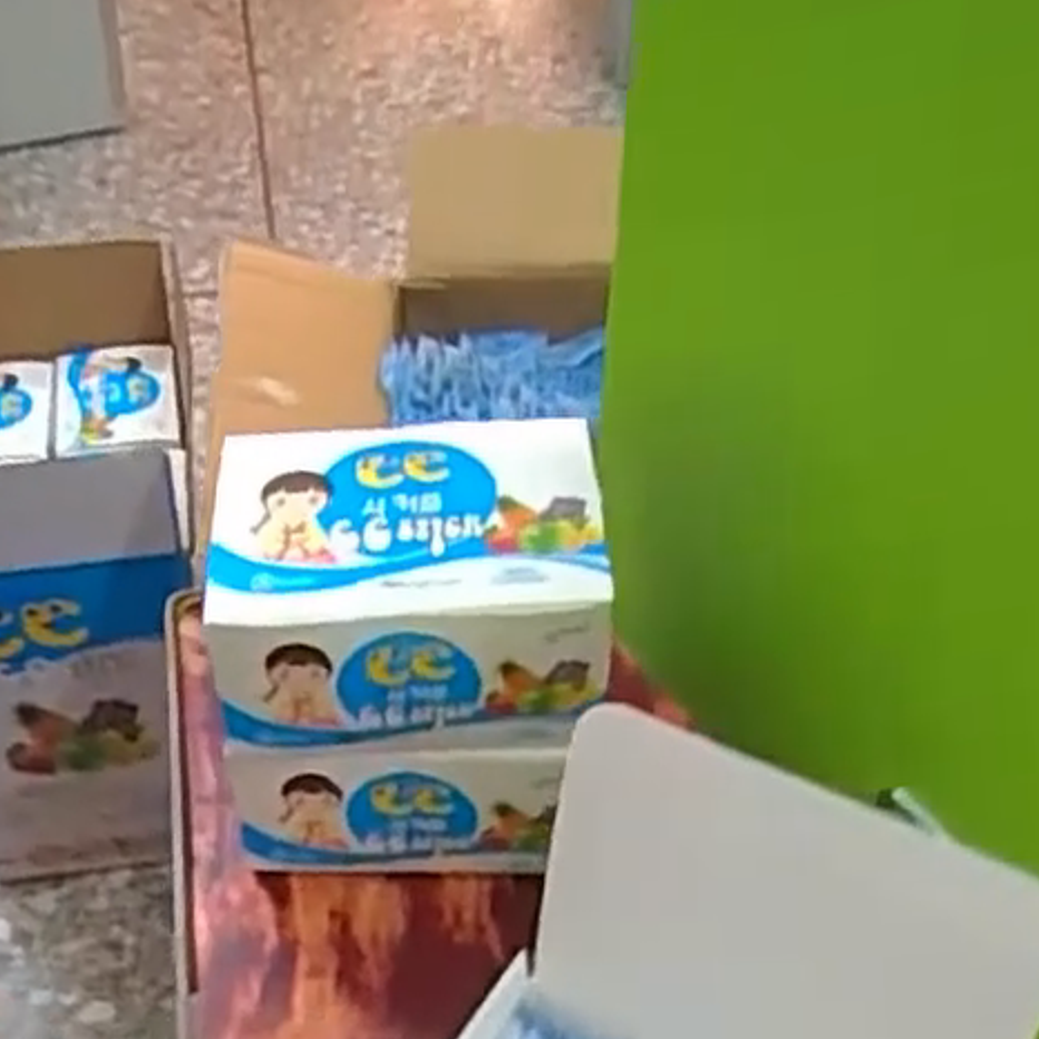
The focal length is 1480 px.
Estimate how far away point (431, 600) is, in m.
0.518
